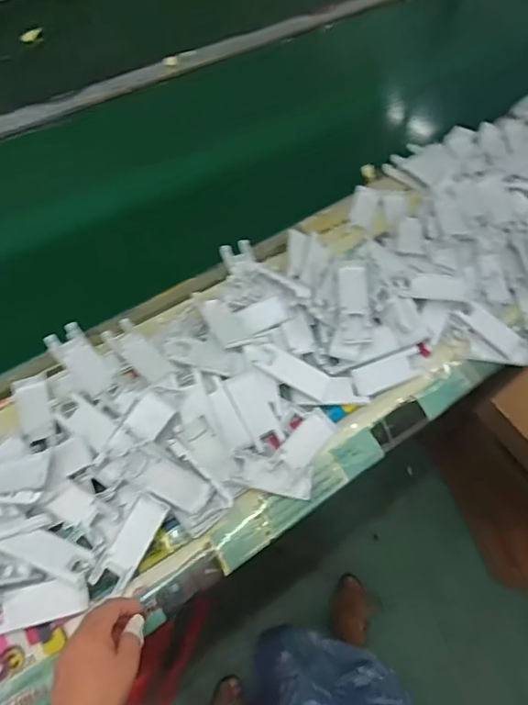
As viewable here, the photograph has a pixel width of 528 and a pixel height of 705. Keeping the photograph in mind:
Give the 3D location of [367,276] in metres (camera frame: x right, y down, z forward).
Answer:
(0.142, -0.104, 0.713)

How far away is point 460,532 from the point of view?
129.4 centimetres

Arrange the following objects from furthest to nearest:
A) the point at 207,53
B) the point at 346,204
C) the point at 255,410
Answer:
the point at 207,53, the point at 346,204, the point at 255,410

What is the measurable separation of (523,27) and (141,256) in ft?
3.40

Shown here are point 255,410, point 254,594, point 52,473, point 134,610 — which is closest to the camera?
point 134,610

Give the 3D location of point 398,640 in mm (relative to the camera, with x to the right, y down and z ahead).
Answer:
(311, 665, 1202)

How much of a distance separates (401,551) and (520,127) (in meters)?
0.97

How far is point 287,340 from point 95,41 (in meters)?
0.83

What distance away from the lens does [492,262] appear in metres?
0.78

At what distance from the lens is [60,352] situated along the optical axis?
654 millimetres

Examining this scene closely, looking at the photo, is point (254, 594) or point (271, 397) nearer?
point (271, 397)

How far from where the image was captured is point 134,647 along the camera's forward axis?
0.47 m

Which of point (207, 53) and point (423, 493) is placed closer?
point (207, 53)

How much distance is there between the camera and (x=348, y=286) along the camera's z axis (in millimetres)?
705

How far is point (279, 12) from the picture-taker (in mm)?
1260

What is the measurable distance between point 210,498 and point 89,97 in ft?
2.44

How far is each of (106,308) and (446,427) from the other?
0.87 meters

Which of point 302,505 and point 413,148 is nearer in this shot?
point 302,505

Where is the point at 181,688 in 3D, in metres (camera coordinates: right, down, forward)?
(-0.177, 0.723, 1.118)

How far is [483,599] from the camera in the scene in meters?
1.24

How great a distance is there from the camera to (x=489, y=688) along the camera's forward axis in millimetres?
1162

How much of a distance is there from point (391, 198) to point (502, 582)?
0.97 meters

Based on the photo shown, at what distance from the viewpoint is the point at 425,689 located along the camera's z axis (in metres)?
1.17
